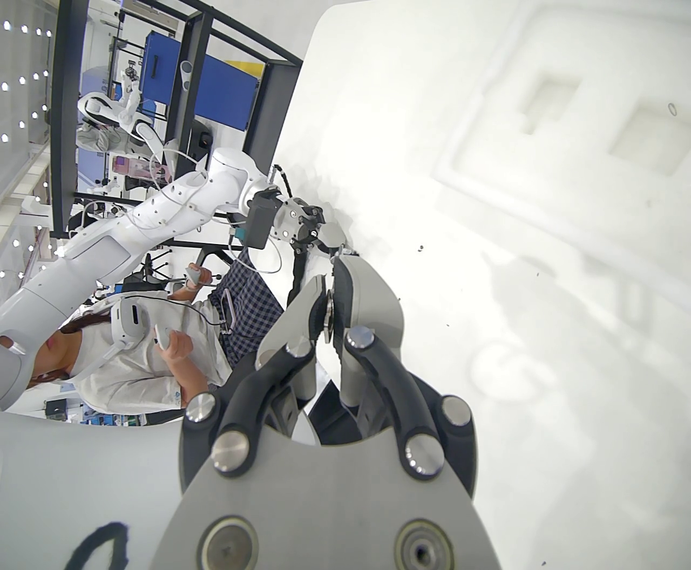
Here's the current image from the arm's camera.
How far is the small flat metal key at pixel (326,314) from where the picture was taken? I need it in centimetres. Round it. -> 12 centimetres.
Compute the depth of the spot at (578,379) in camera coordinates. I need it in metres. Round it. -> 0.22 metres.
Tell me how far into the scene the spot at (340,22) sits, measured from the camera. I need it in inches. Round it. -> 18 inches.
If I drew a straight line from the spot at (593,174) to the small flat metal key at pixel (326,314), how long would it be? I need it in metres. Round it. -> 0.25 metres.
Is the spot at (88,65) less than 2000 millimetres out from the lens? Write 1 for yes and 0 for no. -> 0
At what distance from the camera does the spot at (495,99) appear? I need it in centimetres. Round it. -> 24 centimetres.
